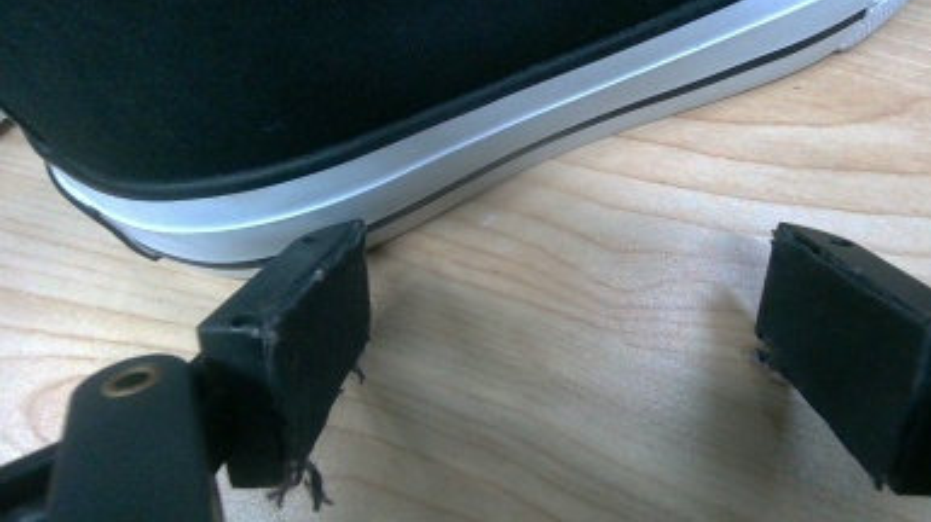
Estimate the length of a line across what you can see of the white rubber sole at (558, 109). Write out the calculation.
Physical size: about 17.2 cm
Opposite edges: (119, 233), (890, 16)
Size in pixels = sqrt((890 - 119)^2 + (233 - 16)^2) = 801 px
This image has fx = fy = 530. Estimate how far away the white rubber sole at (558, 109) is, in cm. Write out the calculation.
Distance = focal length * physical size / size in pixels = 530 * 17.2 / 801 = 11.4 cm
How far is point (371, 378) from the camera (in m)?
0.10
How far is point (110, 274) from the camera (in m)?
0.11
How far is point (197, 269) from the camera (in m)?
0.11
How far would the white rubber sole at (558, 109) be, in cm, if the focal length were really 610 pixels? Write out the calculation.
Distance = focal length * physical size / size in pixels = 610 * 17.2 / 801 = 13.1 cm
